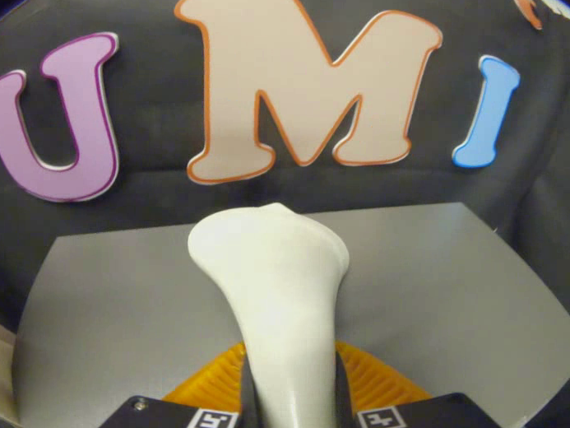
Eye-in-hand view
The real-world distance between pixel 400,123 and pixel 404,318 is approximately 36.2 cm.
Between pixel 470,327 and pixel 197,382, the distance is 19.7 cm.
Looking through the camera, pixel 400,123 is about 39.6 cm away.
